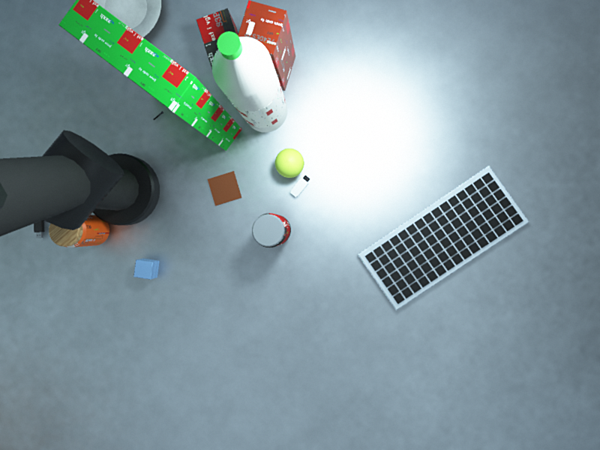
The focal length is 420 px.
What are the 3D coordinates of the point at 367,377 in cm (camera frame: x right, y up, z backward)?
(13.3, -29.9, -83.2)

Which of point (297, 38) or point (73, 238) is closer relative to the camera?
point (73, 238)

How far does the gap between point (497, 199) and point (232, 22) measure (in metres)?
0.595

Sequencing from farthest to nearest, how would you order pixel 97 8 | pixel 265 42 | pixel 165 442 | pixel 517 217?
1. pixel 165 442
2. pixel 517 217
3. pixel 265 42
4. pixel 97 8

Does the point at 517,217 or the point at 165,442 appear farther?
the point at 165,442

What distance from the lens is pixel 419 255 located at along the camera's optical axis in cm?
81.0

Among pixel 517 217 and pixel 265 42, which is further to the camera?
pixel 517 217

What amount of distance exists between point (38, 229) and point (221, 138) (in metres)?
0.436

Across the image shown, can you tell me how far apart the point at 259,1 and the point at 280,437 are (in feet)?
2.864

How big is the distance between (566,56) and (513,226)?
342mm

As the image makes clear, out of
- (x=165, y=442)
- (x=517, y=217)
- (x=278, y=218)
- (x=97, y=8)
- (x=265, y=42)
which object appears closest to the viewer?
(x=97, y=8)

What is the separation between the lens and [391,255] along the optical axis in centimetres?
81.3

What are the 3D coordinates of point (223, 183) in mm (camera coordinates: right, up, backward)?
(-153, 84, -852)

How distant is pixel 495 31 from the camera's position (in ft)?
2.685

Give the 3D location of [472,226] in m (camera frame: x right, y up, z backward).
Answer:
(0.326, -0.004, -0.803)

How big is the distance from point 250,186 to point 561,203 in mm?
599

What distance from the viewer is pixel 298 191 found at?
836mm

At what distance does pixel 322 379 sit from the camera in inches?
32.99

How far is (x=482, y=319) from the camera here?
81.7 cm

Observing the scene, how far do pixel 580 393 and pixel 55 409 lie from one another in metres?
1.041

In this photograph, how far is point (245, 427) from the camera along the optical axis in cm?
84.8

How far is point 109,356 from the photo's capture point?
0.869 metres

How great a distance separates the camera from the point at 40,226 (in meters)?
0.872
